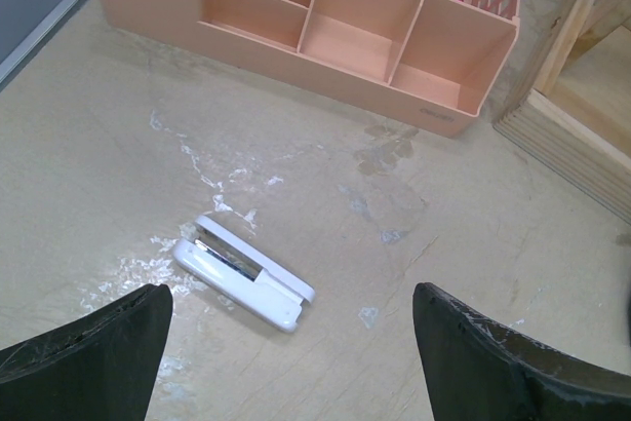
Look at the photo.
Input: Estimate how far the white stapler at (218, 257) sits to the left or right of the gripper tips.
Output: 0.060 m left
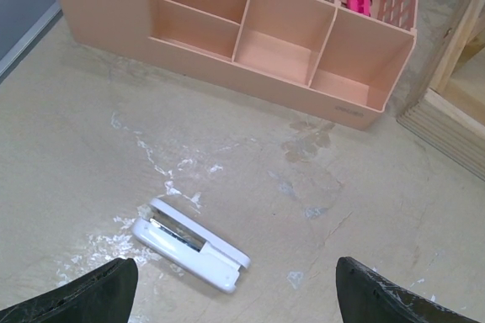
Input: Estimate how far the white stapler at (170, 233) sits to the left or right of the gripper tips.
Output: 0.064 m left
